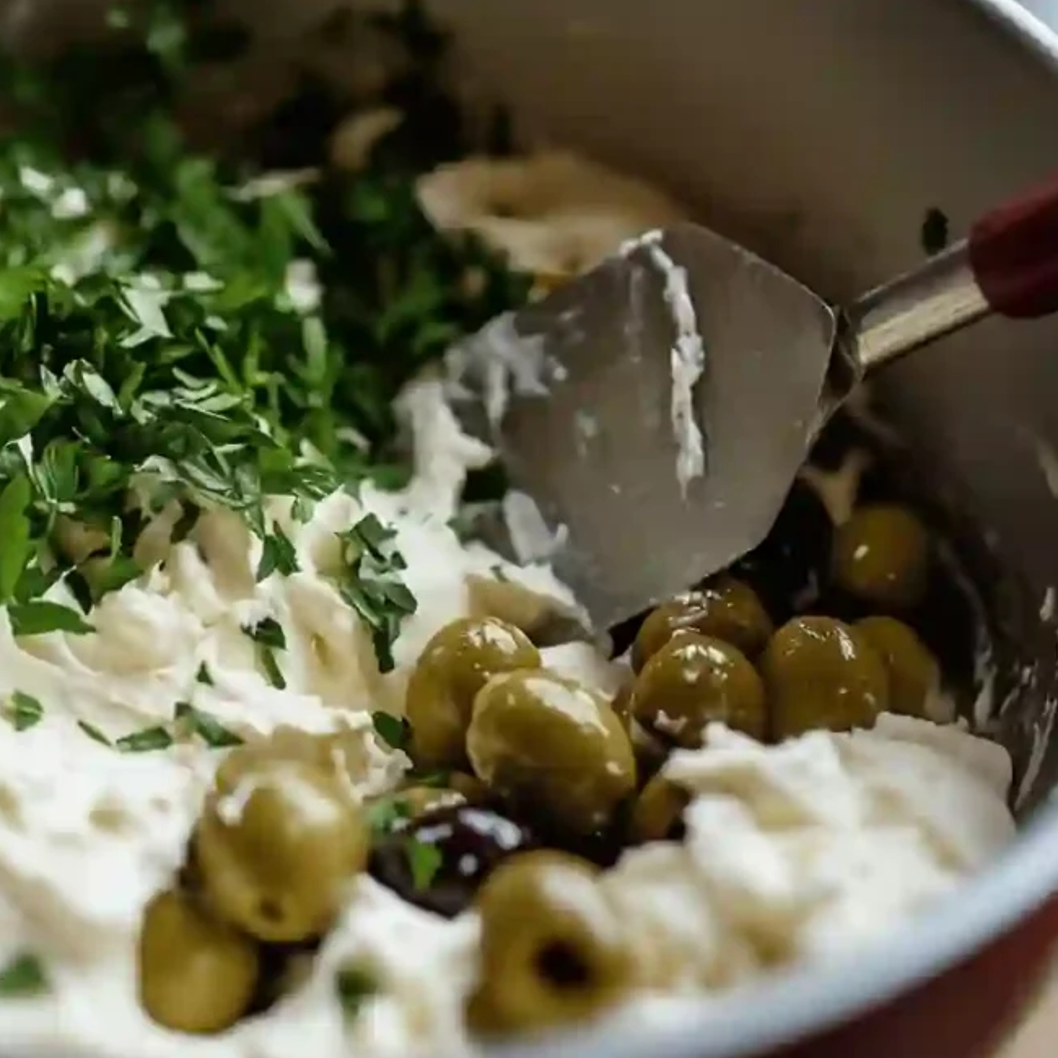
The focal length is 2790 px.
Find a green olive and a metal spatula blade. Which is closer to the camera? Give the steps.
Green olive: pixel (542, 946), depth ≈ 29.8 cm
Metal spatula blade: pixel (650, 415), depth ≈ 38.3 cm
Compare the depths: 29.8 < 38.3
Answer: green olive
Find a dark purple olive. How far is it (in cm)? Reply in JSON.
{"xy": [446, 856], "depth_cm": 31.9}
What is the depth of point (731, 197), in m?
0.409
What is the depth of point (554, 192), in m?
0.423
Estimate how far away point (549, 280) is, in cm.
40.7
